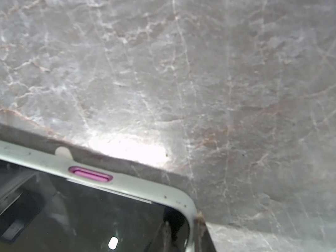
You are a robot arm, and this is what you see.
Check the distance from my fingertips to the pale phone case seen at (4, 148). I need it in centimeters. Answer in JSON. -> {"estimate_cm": 9.2}
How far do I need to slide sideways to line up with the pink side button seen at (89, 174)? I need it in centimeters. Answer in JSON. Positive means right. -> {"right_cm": -4.2}
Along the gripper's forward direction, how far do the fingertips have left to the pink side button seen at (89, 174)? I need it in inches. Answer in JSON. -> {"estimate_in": 0.6}
